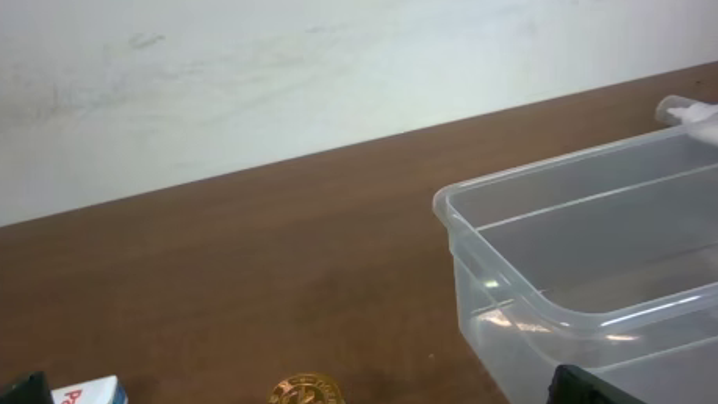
**Please report the distance between the lens and the surface at (426, 224).**
about 46.3 cm

**Please report the distance between the lens and the surface at (481, 398).**
about 29.4 cm

**Please report the distance between the lens and the surface at (247, 113).**
about 59.5 cm

**Please report the distance between the lens and the surface at (260, 395).**
about 30.9 cm

**Please report the distance between the lens and the surface at (637, 18).**
about 68.5 cm

